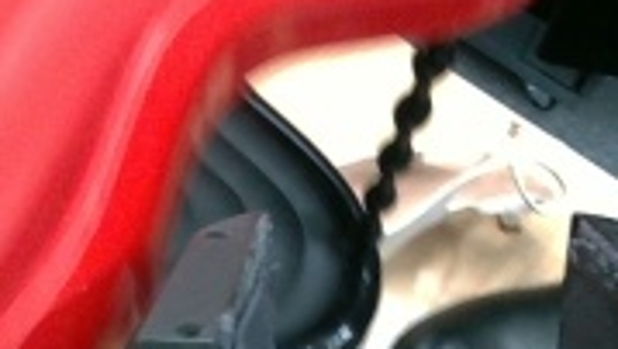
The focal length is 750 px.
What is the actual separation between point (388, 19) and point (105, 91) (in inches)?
2.59

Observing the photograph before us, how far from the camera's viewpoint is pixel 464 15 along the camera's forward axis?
0.18 meters

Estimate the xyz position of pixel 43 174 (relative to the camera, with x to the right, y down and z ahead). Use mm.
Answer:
(-48, 0, 138)

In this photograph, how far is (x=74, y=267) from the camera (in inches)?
5.04

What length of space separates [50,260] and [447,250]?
418 mm

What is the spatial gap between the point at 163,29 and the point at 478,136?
0.48m

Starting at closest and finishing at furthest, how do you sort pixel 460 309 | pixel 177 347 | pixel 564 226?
1. pixel 177 347
2. pixel 460 309
3. pixel 564 226

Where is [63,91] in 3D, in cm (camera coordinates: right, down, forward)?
(-4.5, -1.5, 14.3)

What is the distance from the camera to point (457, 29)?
186 mm

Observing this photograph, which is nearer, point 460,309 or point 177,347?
point 177,347

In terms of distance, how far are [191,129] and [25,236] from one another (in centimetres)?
3.5

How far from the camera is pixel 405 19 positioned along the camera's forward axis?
175 mm

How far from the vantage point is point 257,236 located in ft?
0.34

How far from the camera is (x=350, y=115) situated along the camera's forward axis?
1.945 ft

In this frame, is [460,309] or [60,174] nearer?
[60,174]

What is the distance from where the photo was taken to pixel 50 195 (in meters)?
0.14

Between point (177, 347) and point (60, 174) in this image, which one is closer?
point (177, 347)

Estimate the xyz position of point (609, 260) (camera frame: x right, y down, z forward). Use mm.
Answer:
(38, 11, 93)

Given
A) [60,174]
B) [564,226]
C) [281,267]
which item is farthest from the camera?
[564,226]

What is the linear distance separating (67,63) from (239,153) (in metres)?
0.24

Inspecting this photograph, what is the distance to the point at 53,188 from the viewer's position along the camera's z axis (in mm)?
137

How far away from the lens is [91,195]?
13.1 centimetres

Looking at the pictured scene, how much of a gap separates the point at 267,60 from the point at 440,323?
30.1 cm
